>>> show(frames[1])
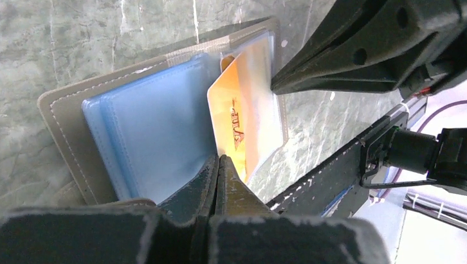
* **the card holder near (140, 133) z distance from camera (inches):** 5.5
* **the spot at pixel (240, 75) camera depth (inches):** 6.8
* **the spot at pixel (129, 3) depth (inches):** 4.9
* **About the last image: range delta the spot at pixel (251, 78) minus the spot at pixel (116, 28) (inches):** 2.3
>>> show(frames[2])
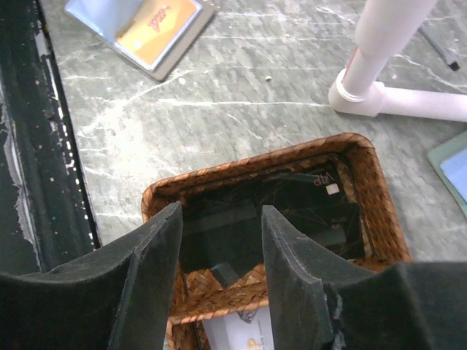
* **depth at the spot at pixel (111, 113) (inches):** 13.9
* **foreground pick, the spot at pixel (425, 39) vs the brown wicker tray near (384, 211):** brown wicker tray near (384, 211)
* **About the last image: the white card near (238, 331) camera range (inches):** 12.0
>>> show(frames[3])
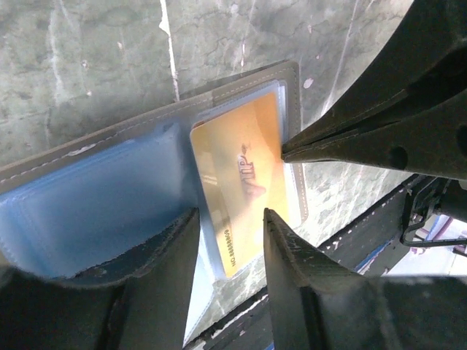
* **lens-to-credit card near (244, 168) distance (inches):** 6.1
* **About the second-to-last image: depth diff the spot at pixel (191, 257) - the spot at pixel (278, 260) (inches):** 8.9
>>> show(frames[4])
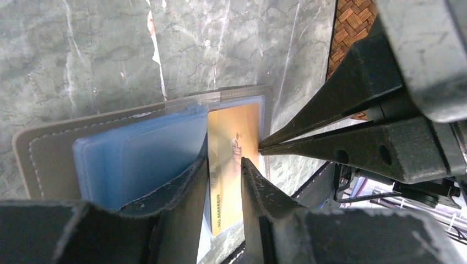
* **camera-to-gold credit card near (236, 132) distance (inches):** 6.1
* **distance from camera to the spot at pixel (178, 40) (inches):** 4.8
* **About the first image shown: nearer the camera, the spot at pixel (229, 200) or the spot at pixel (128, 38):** spot at pixel (229, 200)
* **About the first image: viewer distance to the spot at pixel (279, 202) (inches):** 10.3
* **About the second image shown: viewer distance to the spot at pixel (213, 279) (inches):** 12.4
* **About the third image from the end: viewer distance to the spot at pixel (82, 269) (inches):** 2.9
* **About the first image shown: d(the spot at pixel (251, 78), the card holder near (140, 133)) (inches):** 3.2
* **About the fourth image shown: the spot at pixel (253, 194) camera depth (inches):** 3.4
